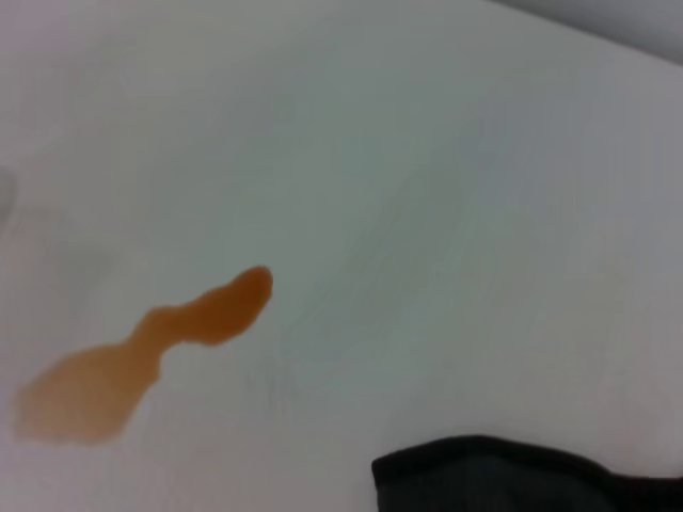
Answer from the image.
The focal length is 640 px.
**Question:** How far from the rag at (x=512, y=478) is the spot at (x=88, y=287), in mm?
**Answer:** About 223 millimetres

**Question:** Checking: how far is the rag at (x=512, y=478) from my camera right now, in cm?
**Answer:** About 24.4 centimetres

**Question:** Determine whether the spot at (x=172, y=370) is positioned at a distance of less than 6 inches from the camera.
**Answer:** No

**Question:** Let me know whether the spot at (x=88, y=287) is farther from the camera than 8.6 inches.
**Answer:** Yes

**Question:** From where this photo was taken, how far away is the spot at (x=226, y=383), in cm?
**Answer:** About 28.9 centimetres

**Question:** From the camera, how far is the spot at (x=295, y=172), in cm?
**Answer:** About 35.4 centimetres

